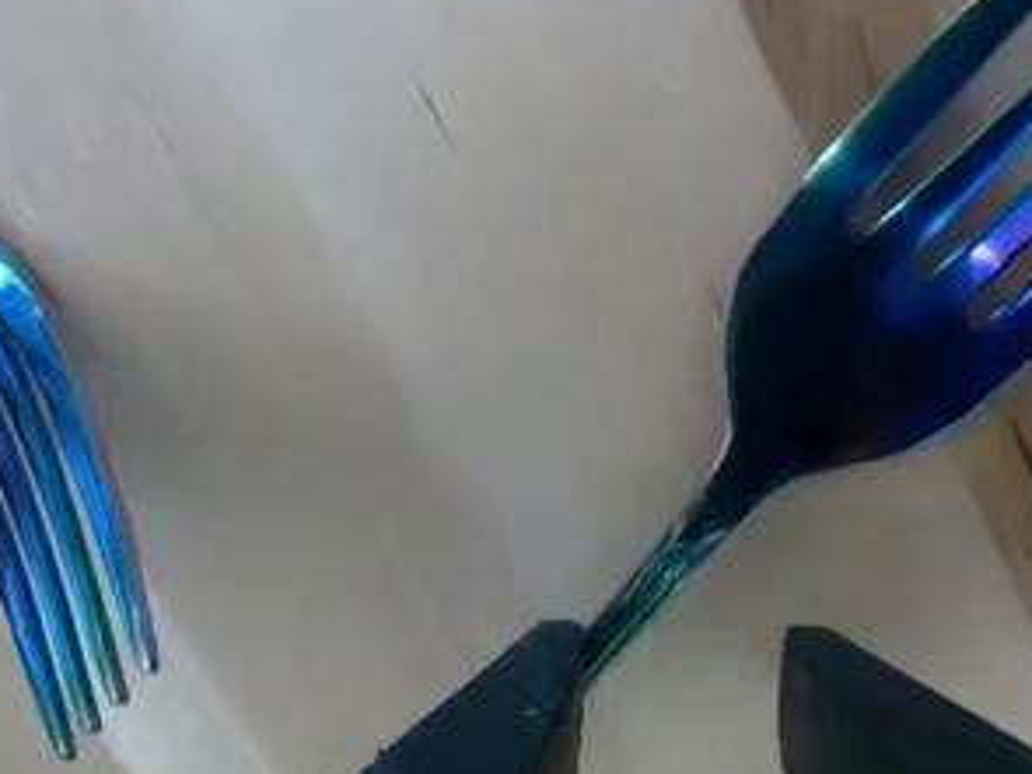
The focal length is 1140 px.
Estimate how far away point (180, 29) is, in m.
0.095
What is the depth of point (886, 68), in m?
0.083
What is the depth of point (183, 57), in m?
0.096
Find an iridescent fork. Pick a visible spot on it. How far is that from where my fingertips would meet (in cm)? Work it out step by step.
Where the fingertips would meet: pixel (686, 678), depth ≈ 11.0 cm
Iridescent fork: pixel (893, 316), depth ≈ 9.0 cm
Forward = object depth − fingertip depth = 9.0 − 11.0 = -2.0 cm
Right of the fingertips ≈ 1.5 cm
Down from the fingertips ≈ -3.2 cm
Straight-line distance = √(forward² + right² + down²) = √((-2.0)² + 1.5² + (-3.2)²) = 4.1 cm
